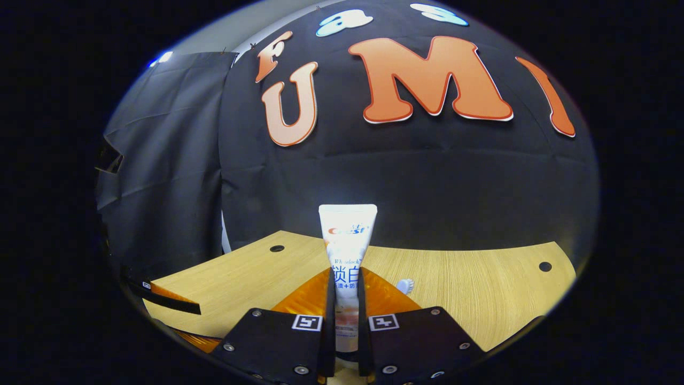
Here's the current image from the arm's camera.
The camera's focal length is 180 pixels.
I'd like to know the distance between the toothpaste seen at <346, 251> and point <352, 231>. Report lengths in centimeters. It comes to 1.8 cm.
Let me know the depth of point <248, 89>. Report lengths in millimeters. Its depth is about 481 mm.
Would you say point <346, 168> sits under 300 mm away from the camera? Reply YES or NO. NO
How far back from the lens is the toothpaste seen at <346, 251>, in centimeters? Its depth is about 12.4 cm.
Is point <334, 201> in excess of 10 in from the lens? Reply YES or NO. YES
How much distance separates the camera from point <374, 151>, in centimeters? Roughly 39.7 cm from the viewpoint.
